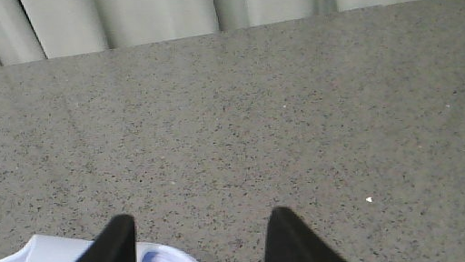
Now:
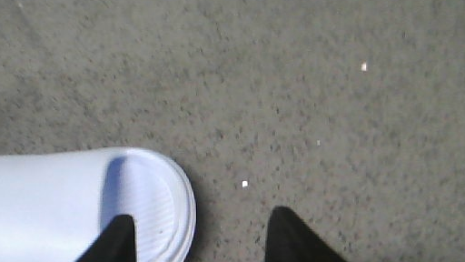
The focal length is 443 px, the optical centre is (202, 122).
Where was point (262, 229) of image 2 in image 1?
out of view
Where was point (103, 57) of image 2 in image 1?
[143, 160]
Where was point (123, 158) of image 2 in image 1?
[154, 253]
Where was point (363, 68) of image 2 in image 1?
[368, 201]
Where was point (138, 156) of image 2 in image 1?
[167, 252]
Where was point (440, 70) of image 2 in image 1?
[433, 211]
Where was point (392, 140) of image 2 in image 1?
out of view
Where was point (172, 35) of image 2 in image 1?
[204, 149]
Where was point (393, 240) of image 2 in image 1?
out of view
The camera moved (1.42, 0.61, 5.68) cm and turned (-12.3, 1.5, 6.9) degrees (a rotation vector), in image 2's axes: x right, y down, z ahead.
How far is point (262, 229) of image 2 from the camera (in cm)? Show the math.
In image 1: out of view, so can't triangulate
Depth: about 25.6 cm
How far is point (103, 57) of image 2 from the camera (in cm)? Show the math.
In image 1: (143, 160)
Lens distortion: small
Corrected for the turn = (143, 160) rotated by (12.3, -1.5, -6.9) degrees = (130, 72)
Disparity in x = 130 - 103 = 27 px
Pixels from centre = 130 - 202 = -72 px
Depth = (focal length * move right - pixels from centre * move ahead) / disparity = (443 * 1.42 - (-72) * 5.68) / 27 = (629.06 - (-408.96)) / 27 = 1038.02 / 27 = 38.4 cm
